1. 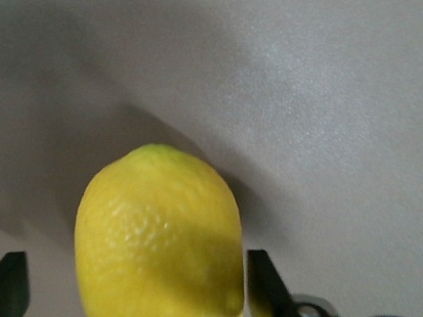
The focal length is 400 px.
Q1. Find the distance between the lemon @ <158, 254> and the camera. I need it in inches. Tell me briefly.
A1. Around 4.7 inches.

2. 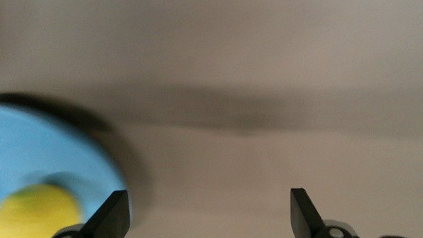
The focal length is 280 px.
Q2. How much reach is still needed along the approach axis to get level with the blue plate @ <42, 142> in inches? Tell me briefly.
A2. 3.9 inches more.

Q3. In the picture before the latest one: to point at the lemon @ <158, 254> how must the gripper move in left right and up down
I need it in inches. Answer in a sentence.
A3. Translate 0.3 inches right and 0.9 inches up.

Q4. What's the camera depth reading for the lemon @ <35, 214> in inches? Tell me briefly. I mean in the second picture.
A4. Roughly 10.0 inches.

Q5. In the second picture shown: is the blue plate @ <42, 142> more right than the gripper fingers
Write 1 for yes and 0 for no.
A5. 0

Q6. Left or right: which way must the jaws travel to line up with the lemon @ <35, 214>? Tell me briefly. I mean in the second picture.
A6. Going by the photo, left.

